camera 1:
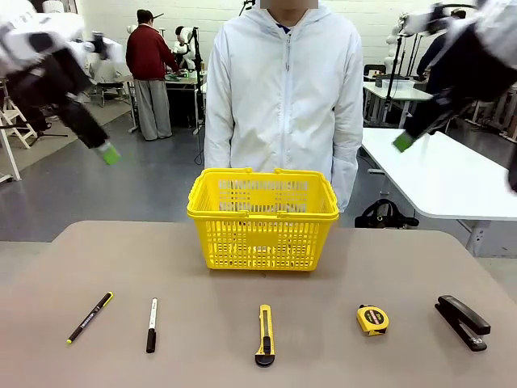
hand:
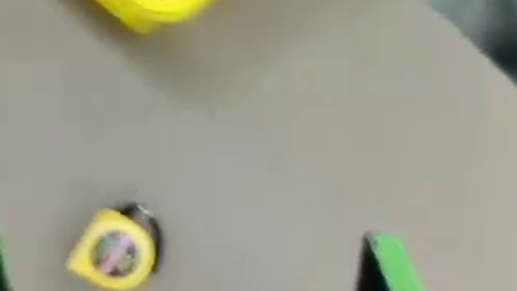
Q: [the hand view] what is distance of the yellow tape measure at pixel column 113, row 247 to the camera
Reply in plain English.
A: The yellow tape measure at pixel column 113, row 247 lies at roughly 0.504 m from the camera.
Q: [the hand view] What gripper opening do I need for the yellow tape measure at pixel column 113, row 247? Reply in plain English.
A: To fit around the yellow tape measure at pixel column 113, row 247, the fingers should spread 0.065 m.
